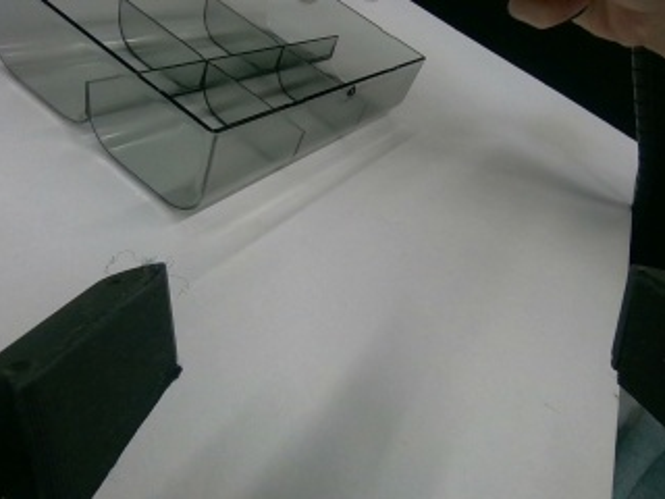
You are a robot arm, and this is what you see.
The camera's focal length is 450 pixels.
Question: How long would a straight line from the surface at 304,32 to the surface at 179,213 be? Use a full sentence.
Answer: The real-world distance between the surface at 304,32 and the surface at 179,213 is approximately 19.3 cm.

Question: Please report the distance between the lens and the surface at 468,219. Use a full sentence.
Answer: The camera's distance to the surface at 468,219 comes out to 25.8 cm.

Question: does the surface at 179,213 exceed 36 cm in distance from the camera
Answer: no

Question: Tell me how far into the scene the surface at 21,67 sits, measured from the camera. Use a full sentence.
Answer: The surface at 21,67 appears at a camera distance of 19.7 cm.

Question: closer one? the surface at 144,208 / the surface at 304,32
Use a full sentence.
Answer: For the surface at 144,208 versus the surface at 304,32, closer to the camera is the surface at 144,208.

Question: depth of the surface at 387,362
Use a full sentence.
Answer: The z-distance from the camera to the surface at 387,362 is 17.1 cm.

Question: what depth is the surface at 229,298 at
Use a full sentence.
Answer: The camera is separated from the surface at 229,298 by 16.4 cm.

